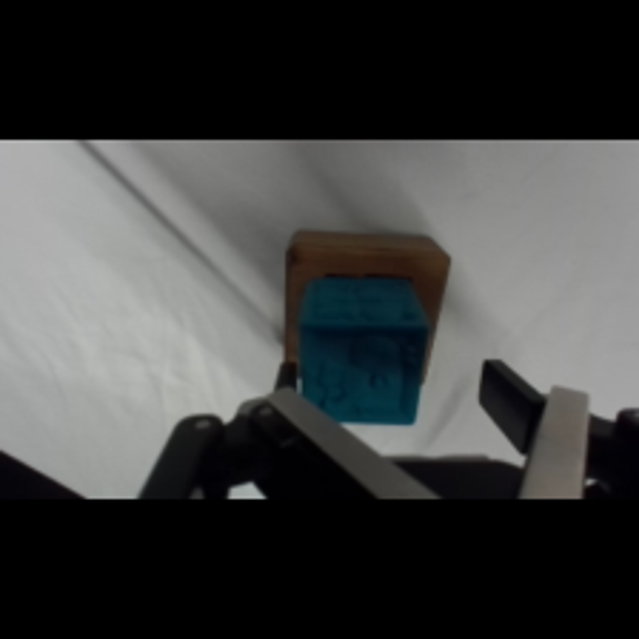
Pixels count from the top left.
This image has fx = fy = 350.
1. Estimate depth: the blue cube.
13.9cm
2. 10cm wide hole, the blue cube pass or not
yes
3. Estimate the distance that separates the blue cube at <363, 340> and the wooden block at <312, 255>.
6.3cm
